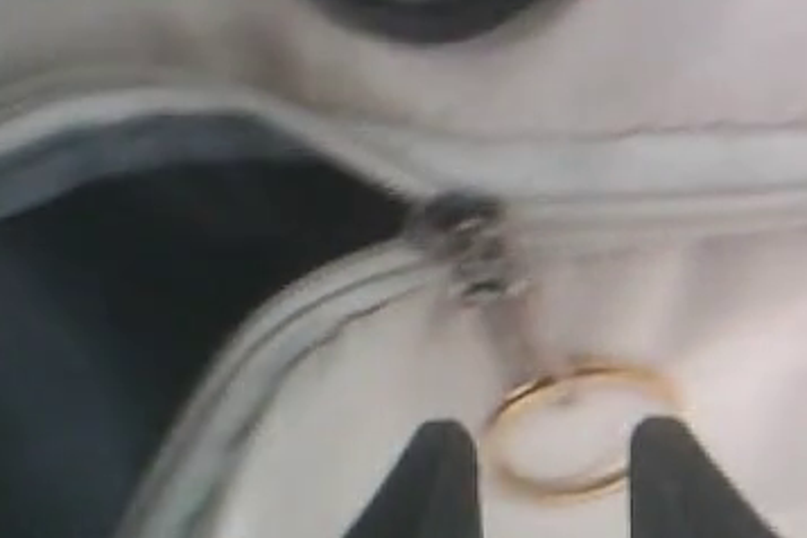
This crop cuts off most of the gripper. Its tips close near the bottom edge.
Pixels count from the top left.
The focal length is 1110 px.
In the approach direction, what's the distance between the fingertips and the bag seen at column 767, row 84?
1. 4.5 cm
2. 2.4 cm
1. 4.5 cm
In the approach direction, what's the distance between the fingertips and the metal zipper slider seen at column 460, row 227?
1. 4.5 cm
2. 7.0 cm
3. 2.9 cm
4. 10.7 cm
1. 4.5 cm
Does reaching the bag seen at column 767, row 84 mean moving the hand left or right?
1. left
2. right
2. right
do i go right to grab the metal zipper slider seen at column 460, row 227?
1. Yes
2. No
2. No
